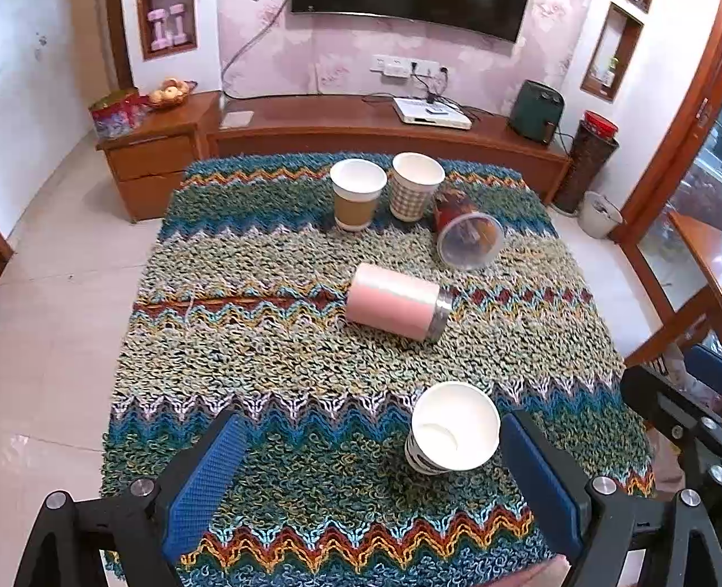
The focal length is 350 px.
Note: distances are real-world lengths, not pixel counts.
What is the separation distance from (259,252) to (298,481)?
0.29 meters

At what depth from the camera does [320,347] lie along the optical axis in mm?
365

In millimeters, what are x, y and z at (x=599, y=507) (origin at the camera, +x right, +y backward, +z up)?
(56, -55, -49)

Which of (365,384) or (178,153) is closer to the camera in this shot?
(365,384)

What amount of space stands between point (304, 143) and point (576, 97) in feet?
4.97

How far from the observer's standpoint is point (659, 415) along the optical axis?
0.08 m

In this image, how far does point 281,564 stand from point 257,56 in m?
1.82

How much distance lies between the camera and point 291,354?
1.175ft

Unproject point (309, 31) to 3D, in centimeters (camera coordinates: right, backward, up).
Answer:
(-24.7, -125.9, 123.0)

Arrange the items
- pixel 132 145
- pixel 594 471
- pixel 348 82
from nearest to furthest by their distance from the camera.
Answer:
pixel 594 471, pixel 132 145, pixel 348 82

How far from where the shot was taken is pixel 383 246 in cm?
46.7

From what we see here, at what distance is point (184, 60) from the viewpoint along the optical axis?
116.8 cm

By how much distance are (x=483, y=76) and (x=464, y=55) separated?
6.42 inches

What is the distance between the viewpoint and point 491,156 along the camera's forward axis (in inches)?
57.33

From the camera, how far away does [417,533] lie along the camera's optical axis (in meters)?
0.26

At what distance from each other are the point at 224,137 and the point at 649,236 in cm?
230.8

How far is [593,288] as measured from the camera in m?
1.41

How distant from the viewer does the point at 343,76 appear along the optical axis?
1.47m

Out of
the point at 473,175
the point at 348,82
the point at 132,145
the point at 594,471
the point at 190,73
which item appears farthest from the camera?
the point at 348,82

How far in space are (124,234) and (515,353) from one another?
5.449 ft

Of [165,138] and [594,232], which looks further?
[594,232]

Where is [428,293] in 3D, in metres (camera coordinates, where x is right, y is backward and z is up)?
(0.068, -0.345, 0.001)

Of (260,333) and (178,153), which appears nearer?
(260,333)
